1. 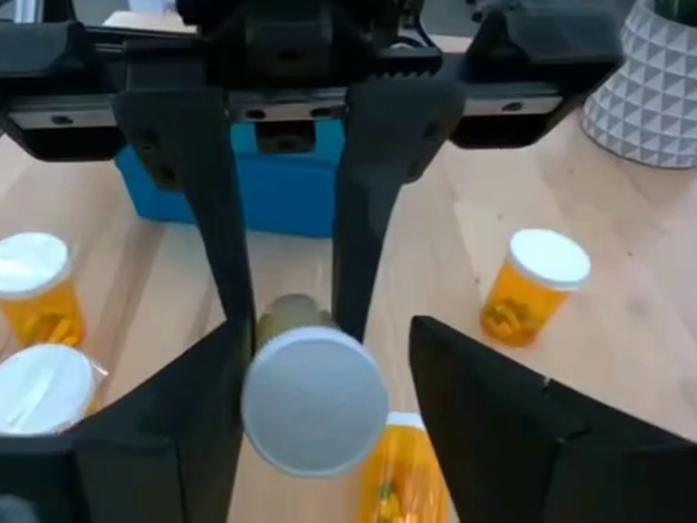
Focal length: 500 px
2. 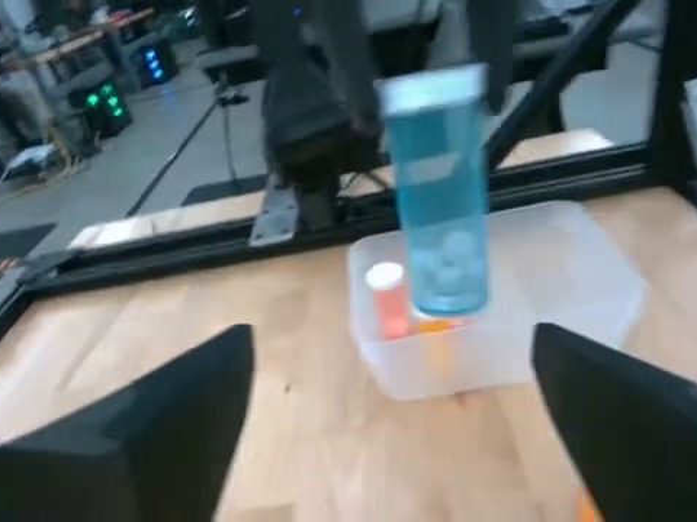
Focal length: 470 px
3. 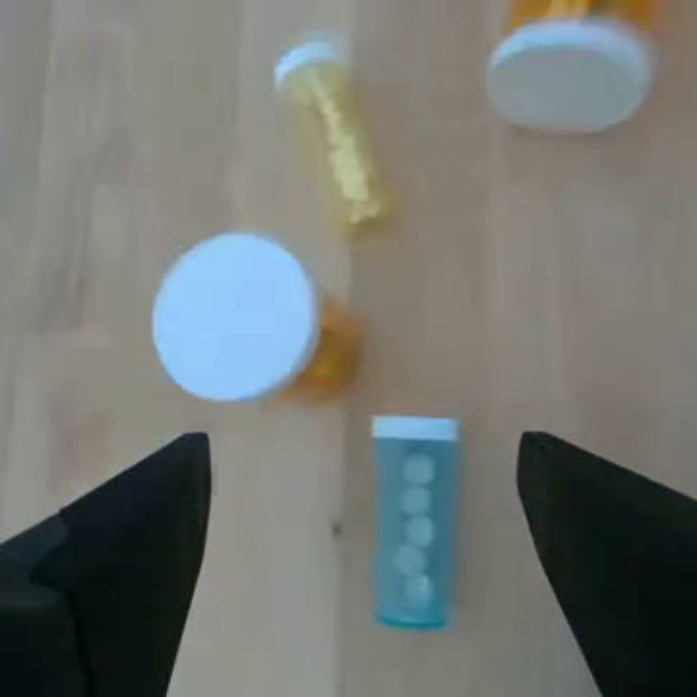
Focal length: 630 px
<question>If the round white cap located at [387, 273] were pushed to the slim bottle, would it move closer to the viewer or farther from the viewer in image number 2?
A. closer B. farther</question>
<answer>A. closer</answer>
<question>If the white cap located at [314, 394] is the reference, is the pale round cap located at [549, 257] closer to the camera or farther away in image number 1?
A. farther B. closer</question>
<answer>A. farther</answer>
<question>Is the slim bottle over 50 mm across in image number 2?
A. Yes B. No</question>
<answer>B. No</answer>
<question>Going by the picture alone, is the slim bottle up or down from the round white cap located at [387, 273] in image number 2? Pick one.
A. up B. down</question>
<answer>A. up</answer>
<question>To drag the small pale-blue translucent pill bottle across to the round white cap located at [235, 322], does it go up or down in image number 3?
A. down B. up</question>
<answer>B. up</answer>
